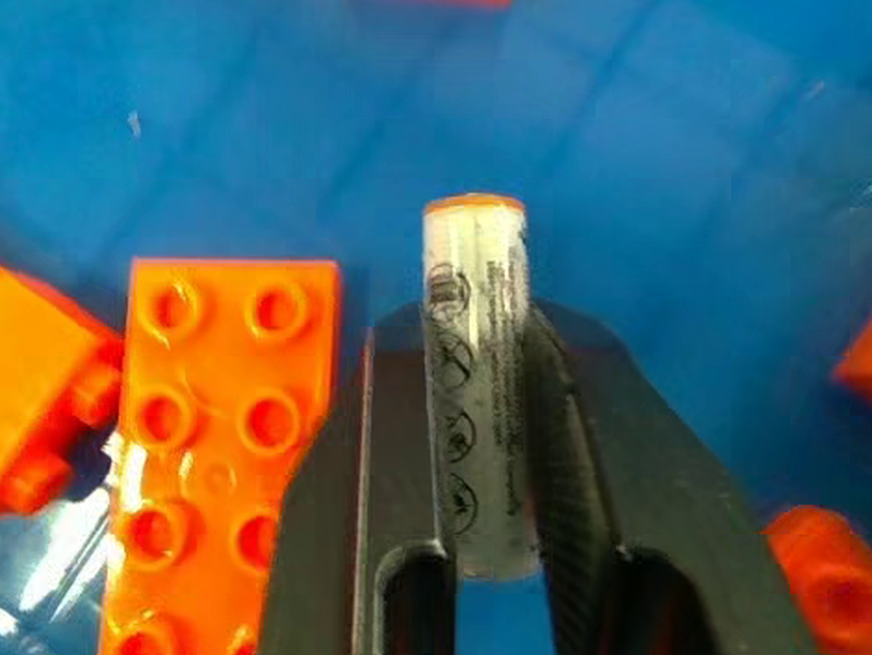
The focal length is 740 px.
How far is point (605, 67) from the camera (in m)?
0.130
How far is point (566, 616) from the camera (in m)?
0.069
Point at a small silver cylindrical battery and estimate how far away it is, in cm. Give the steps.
Position in the image: (475, 234)
Endpoints: (473, 195), (487, 577)
Size in pixels = sqrt((487 - 473)^2 + (577 - 195)^2) = 382 px
Actual size: about 4.8 cm
Distance from the camera = focal length * actual size / size in pixels = 740 * 4.8 / 382 = 9.3 cm
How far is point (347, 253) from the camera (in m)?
0.126
